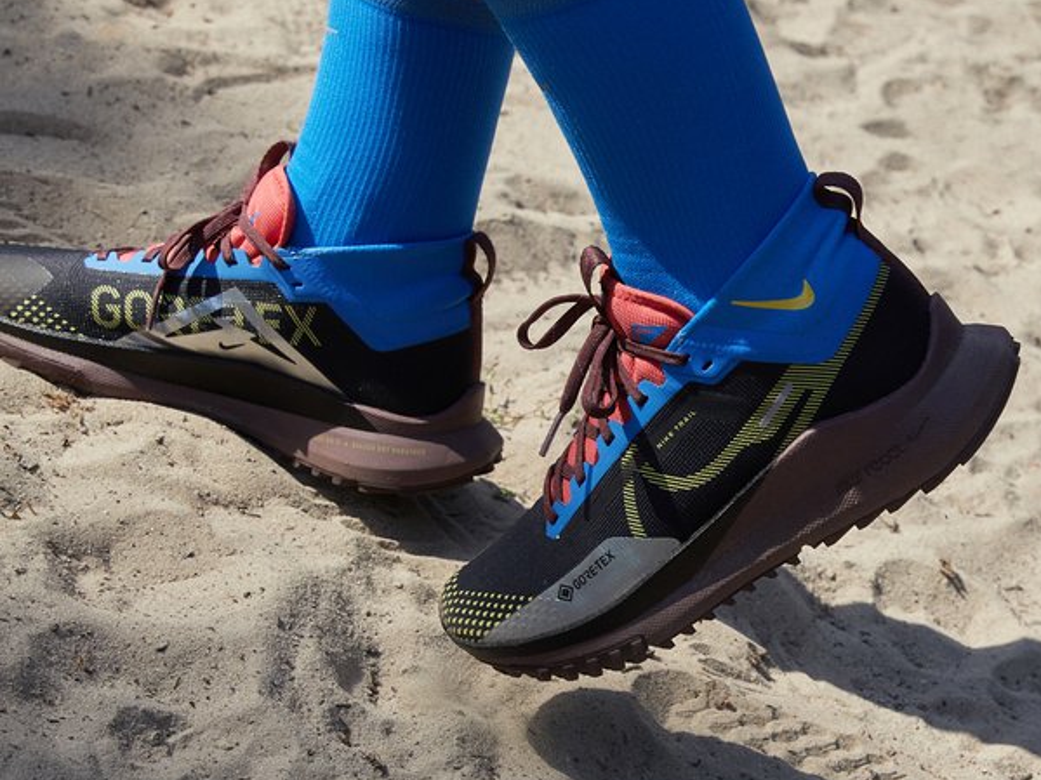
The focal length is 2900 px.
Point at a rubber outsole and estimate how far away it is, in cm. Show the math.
Pixel: (800, 489)
Edges: (503, 673), (1015, 356)
Size in the image = √((1015 - 503)² + (673 - 356)²) = 602 px
True size ≈ 25.7 cm
Distance = focal length × true size / size in the image = 2900 × 25.7 / 602 = 123.8 cm
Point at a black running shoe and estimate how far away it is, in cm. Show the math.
Pixel: (727, 440)
Edges: (450, 636), (932, 296)
Size in the image = √((932 - 450)² + (636 - 296)²) = 590 px
True size ≈ 25.1 cm
Distance = focal length × true size / size in the image = 2900 × 25.1 / 590 = 123.4 cm
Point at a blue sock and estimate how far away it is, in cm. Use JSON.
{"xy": [663, 98], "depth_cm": 116.9}
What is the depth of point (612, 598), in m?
1.233
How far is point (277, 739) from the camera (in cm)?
125.0
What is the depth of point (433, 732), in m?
1.288
